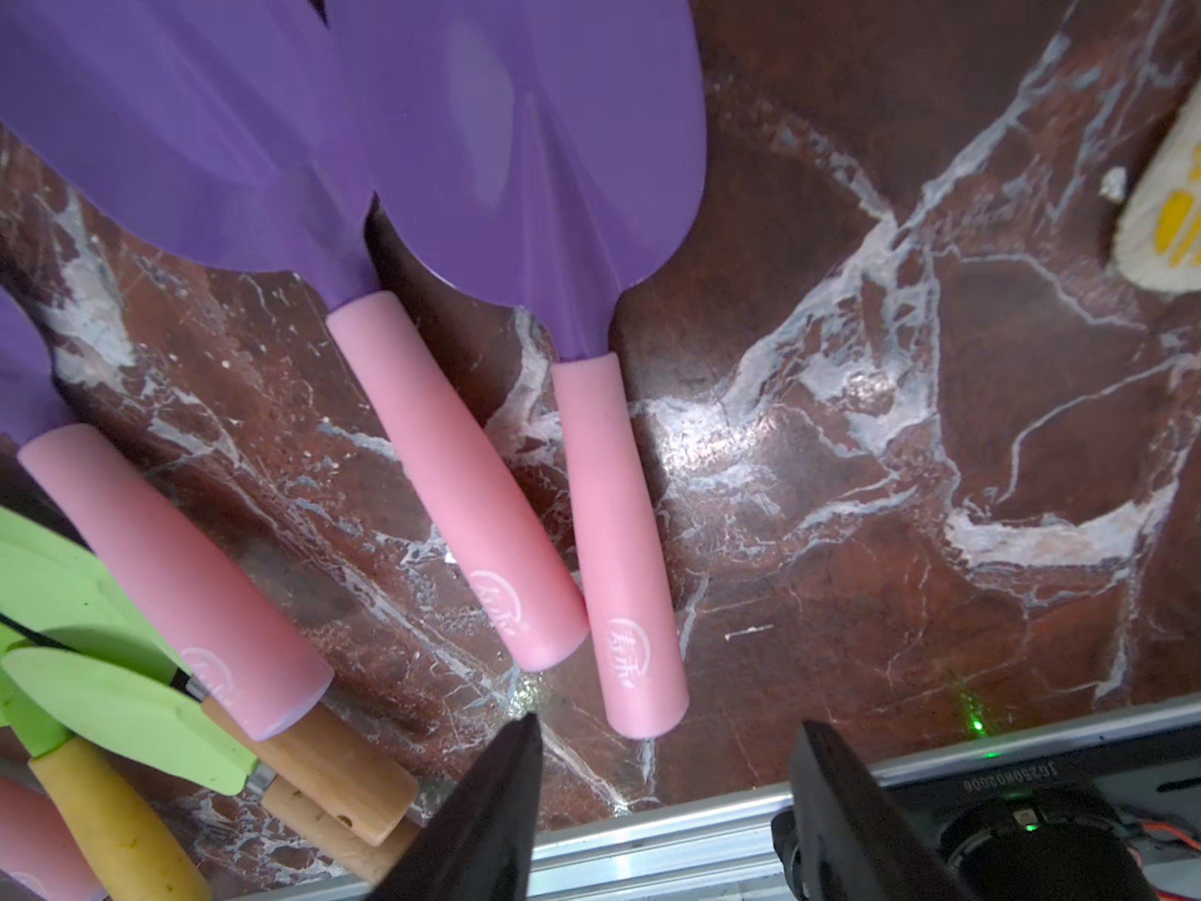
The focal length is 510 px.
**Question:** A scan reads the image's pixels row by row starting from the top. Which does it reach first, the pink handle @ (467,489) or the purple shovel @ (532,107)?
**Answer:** the purple shovel

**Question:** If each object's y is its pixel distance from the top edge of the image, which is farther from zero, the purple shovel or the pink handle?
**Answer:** the pink handle

